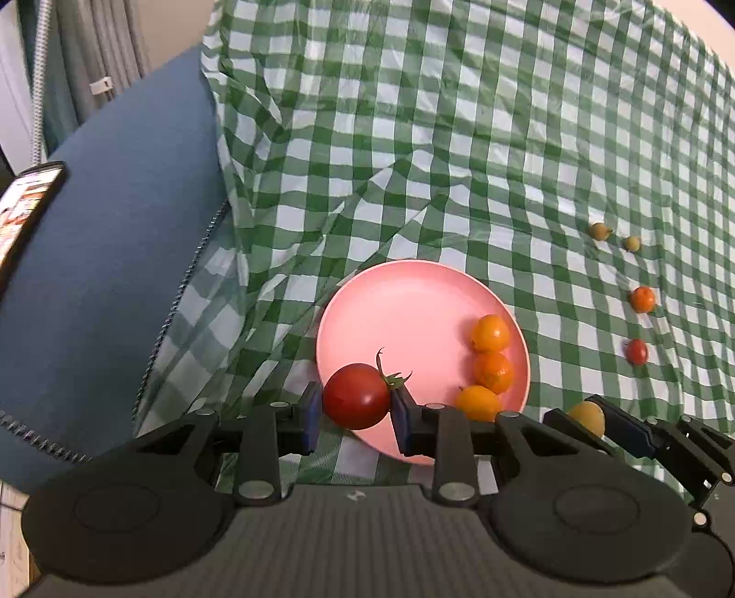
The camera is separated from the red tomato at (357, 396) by 13.4 centimeters.
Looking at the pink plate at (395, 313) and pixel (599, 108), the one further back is pixel (599, 108).
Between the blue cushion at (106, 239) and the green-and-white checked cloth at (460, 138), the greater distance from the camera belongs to the green-and-white checked cloth.
